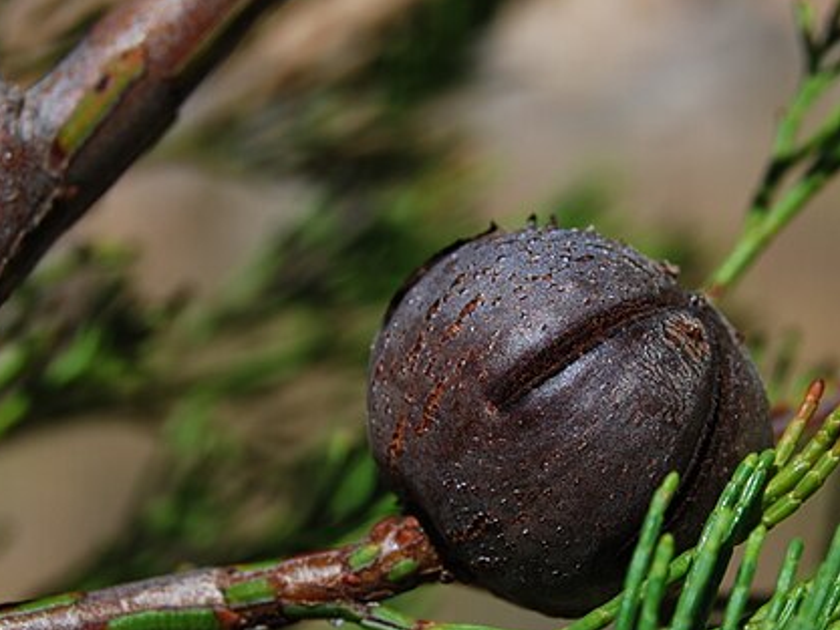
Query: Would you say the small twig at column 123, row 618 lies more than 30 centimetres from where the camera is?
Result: No.
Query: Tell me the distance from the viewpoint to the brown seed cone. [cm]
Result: 13.2 centimetres.
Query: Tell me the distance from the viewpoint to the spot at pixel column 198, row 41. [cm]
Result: 15.6 centimetres.
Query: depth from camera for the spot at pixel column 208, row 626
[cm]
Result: 13.8 centimetres.
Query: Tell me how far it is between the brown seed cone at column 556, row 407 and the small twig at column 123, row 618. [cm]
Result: 2.8 centimetres.
